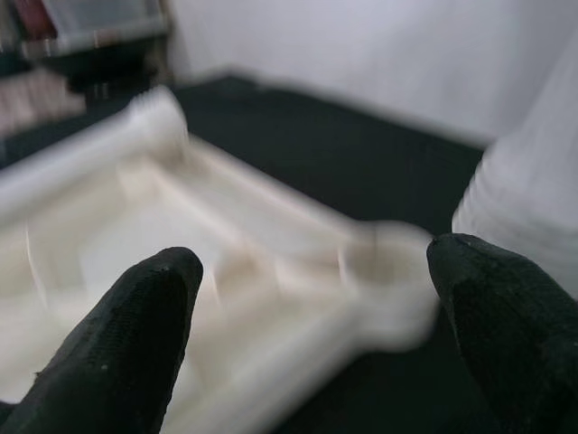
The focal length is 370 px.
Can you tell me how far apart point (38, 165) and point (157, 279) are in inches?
11.97

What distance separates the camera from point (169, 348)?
7.6cm

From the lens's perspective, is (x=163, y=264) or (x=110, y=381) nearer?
(x=110, y=381)

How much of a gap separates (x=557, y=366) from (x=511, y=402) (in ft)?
0.044

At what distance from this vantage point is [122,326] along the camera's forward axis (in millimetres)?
65

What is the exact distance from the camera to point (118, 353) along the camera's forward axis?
0.202 feet

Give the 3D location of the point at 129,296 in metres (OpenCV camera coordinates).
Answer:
(-0.031, 0.015, 0.070)

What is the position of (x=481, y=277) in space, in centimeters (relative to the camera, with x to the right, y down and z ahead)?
(3.9, 1.3, 7.5)

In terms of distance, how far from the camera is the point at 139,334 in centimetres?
6.7

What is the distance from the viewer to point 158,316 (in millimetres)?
74

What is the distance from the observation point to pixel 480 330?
0.245 ft

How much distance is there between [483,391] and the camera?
0.240ft

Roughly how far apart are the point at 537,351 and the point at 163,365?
6.8cm

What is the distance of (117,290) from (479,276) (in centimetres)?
7.3

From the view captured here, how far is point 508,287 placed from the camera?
0.069 meters

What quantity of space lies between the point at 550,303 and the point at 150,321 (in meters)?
0.073

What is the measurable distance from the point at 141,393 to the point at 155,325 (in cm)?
1.3

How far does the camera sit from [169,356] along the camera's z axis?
0.076 meters

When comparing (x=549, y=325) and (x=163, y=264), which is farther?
(x=163, y=264)

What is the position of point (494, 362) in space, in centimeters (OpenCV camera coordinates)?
(3.9, 2.8, 7.0)
